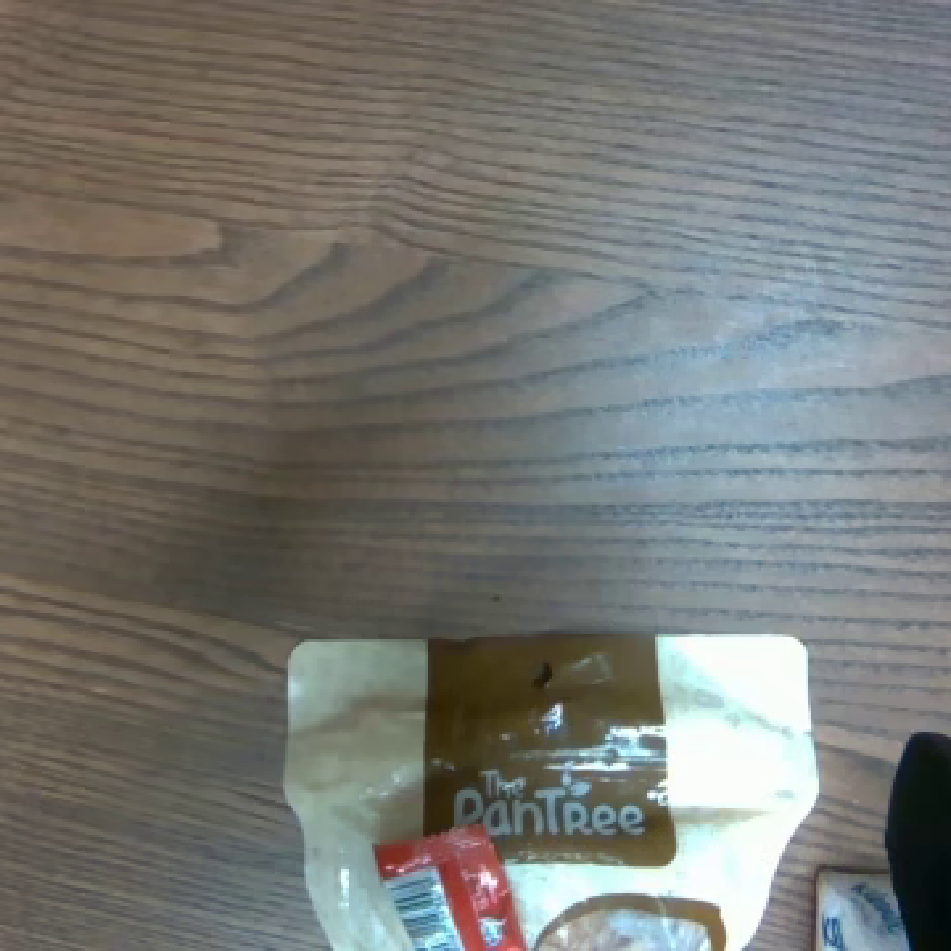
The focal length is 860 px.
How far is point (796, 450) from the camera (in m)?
0.252
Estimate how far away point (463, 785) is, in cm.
24.8
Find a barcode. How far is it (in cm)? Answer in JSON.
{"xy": [418, 896], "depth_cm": 23.8}
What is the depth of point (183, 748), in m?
0.278
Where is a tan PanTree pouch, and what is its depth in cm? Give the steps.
Location: (600, 743)
Opposite edges: (286, 792), (814, 792)
Size in the image = 814 - 286 = 528 px
True size ~ 15.5 cm
Depth = focal length * true size / size in the image = 860 * 15.5 / 528 = 25.2 cm
